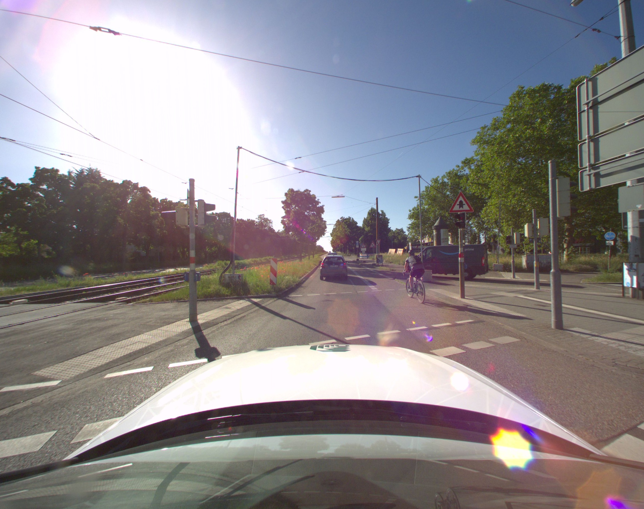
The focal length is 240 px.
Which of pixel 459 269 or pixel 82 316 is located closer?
pixel 82 316

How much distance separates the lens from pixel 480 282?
13.3 m

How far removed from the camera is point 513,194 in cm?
2225

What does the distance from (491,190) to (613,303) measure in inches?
785

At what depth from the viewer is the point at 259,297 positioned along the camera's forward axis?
8753 mm

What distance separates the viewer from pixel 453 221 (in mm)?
50077

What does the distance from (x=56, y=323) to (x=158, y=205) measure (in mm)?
53923

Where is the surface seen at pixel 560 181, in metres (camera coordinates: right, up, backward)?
(4.98, 1.50, -5.13)

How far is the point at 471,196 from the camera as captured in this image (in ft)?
141

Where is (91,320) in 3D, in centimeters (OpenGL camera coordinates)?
(-546, -154, -559)

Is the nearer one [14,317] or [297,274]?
[14,317]

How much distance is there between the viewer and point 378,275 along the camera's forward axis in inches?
692

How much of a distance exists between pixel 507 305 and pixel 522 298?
6.14 ft

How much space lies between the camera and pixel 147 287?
12.1m

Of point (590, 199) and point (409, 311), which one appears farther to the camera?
point (590, 199)

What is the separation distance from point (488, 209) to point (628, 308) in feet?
79.6

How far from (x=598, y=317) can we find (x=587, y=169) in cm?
400

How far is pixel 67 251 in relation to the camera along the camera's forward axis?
1593 inches

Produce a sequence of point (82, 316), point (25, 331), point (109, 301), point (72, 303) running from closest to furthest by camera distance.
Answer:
point (25, 331) < point (82, 316) < point (72, 303) < point (109, 301)

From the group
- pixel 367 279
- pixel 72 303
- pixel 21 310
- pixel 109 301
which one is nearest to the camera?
pixel 21 310

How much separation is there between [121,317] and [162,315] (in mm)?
891

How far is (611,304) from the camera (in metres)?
7.39

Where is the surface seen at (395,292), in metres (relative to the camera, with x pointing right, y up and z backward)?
(2.82, -1.61, -9.87)
